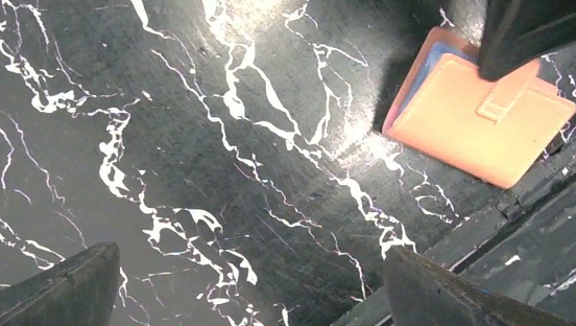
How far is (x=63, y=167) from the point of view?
1.077 ft

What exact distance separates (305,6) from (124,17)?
0.126 meters

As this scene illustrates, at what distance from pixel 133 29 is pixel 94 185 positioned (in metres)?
0.117

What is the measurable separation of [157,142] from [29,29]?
0.117 meters

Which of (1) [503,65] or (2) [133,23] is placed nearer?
(1) [503,65]

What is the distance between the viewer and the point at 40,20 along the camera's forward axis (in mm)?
311

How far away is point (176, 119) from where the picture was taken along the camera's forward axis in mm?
330

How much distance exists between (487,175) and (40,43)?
0.327 metres

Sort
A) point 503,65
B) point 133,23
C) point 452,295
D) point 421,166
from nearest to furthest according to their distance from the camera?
point 452,295
point 503,65
point 133,23
point 421,166

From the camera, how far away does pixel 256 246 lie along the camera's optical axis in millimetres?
350

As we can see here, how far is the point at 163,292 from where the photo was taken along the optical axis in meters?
0.350

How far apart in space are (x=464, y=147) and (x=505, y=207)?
0.087 m

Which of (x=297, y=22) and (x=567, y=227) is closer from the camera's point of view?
(x=297, y=22)

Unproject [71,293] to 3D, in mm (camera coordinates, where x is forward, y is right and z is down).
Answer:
(105, -53, 32)

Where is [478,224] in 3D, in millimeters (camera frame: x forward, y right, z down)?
(365, 150, 49)

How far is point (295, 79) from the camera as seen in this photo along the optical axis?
0.332m

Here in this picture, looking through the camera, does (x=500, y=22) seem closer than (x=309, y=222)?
Yes

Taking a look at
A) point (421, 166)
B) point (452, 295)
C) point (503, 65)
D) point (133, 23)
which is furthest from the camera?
point (421, 166)

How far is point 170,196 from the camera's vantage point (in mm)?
339

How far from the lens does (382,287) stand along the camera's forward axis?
365 mm

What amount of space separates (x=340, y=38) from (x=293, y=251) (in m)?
0.162

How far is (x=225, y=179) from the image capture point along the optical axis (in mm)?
340

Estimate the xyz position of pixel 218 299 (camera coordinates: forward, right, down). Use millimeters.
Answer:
(355, -56, 110)
